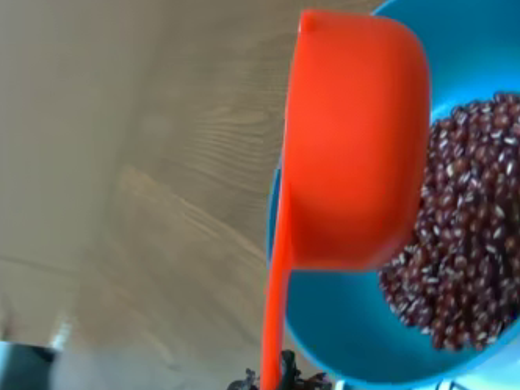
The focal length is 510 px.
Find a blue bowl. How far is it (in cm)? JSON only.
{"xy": [498, 27], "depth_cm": 21.4}
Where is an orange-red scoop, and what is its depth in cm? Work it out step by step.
Pixel: (359, 86)
Edge pixels: (279, 202), (413, 216)
Span in pixels = √((413 - 279)² + (216 - 202)²) = 135 px
Real span ≈ 2.9 cm
Distance from the camera = focal length · real span / span in pixels = 510 · 2.9 / 135 = 11.0 cm
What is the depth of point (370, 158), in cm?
10.1
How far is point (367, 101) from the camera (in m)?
0.101
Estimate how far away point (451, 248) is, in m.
0.228
